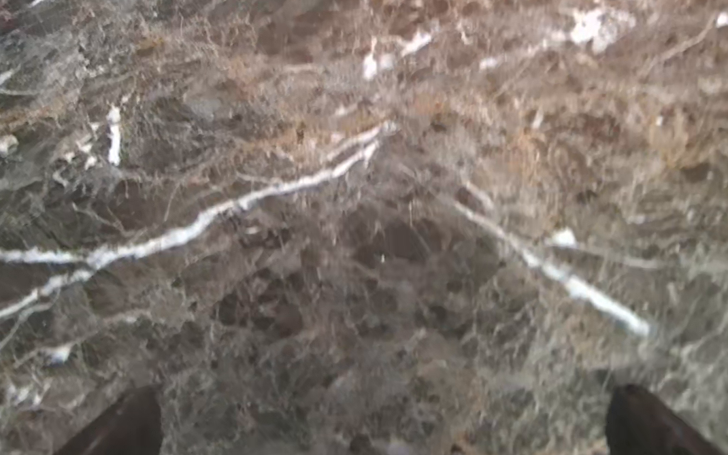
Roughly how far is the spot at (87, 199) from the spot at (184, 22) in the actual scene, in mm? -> My estimate is 119mm.
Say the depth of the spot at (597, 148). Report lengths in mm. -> I'd estimate 201mm.
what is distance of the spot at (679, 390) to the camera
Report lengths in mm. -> 165mm from the camera.
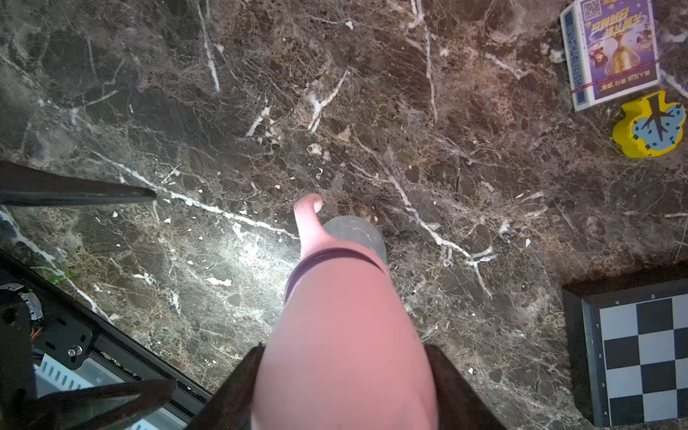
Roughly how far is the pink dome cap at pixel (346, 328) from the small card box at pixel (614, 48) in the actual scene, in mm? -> My estimate is 336mm.
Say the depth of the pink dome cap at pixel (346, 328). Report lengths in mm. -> I'd estimate 70mm.
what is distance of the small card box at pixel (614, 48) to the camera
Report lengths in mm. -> 218mm from the camera.
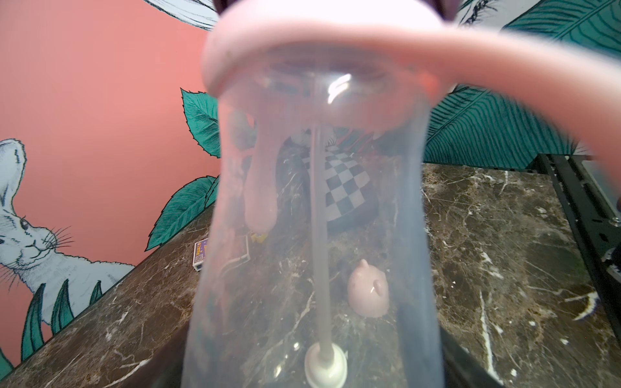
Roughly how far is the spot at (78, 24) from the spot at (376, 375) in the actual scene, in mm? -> My estimate is 615mm.
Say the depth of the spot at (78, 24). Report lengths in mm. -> I'd estimate 379mm.
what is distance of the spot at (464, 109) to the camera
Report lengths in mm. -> 530mm from the camera.
